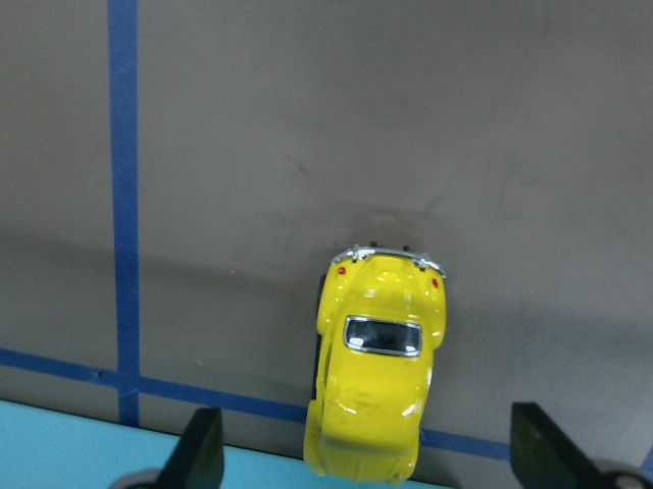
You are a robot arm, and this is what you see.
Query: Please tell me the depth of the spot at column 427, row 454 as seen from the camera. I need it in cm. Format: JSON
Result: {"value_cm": 22.0}
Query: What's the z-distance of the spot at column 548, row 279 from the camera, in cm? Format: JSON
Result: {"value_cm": 18.0}
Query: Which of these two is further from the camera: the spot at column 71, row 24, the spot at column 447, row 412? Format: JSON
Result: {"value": "spot at column 447, row 412"}
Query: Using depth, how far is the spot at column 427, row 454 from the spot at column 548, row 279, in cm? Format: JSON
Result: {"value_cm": 10.0}
